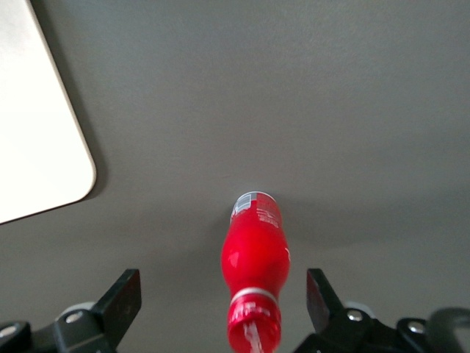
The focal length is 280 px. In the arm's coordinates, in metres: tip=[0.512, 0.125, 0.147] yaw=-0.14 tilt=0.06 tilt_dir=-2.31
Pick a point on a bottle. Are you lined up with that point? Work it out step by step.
Bottle: pixel (253, 273)
Spot straight below the gripper: (226, 244)
Gap right in the picture: about 0.018 m
Gap up in the picture: about -0.005 m
Picture right, in the arm's axes = (cos(yaw), sin(yaw)) = (cos(-0.14), sin(-0.14)) = (0.990, -0.140)
Picture up, in the arm's axes = (-sin(yaw), cos(yaw)) = (0.140, 0.990)
Move = gap right * picture right + gap up * picture up = 0.018 * (0.990, -0.140) + (-0.005) * (0.140, 0.990) = (0.017, -0.007) m
Target = tip + move = (0.512, 0.125) + (0.017, -0.007) = (0.529, 0.118) m
Distance to move = sqrt(0.017^2 + (-0.007)^2) = 0.018 m
Lined up (within 0.02 m)? 0.018 < 0.02, so yes
